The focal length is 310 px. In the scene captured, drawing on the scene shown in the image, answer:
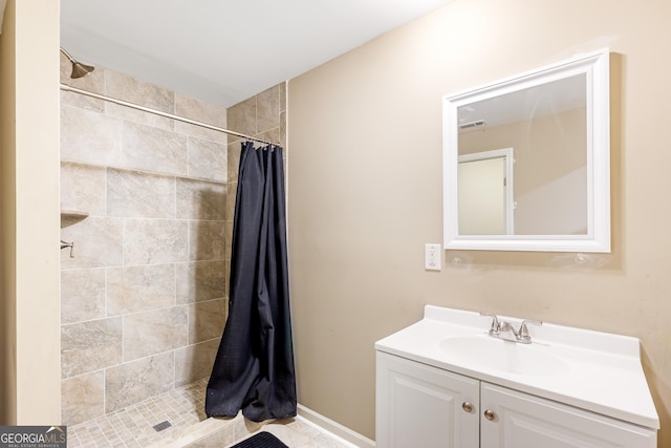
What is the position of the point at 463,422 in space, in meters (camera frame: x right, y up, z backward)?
(0.42, -0.66, -1.04)

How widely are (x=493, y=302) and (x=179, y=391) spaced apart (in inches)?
91.2

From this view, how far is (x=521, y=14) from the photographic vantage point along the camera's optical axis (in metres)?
1.32

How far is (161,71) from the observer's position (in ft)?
7.00

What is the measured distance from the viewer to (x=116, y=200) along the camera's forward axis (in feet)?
7.02

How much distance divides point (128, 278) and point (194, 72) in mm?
1491

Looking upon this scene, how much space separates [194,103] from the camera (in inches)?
102

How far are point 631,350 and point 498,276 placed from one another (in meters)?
0.47

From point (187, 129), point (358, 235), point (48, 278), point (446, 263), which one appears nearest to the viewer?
point (48, 278)

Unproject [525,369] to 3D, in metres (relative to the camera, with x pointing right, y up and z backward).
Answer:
(0.73, -0.56, -1.21)

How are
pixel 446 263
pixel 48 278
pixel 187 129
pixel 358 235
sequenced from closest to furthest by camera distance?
pixel 48 278, pixel 446 263, pixel 358 235, pixel 187 129

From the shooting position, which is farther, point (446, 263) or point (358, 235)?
point (358, 235)

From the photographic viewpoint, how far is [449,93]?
4.94 feet

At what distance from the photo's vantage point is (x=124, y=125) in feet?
7.14

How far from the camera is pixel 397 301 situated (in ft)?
5.50

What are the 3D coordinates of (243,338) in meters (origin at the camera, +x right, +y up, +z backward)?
(-0.59, -0.73, -2.00)

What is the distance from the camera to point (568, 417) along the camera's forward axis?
861 mm

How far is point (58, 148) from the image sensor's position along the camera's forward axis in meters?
0.98

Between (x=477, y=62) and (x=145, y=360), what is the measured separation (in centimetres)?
276

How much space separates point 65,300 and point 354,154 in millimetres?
1974

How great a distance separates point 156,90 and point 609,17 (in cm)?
264

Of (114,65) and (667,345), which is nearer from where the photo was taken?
(667,345)

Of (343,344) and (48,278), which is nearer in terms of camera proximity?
(48,278)
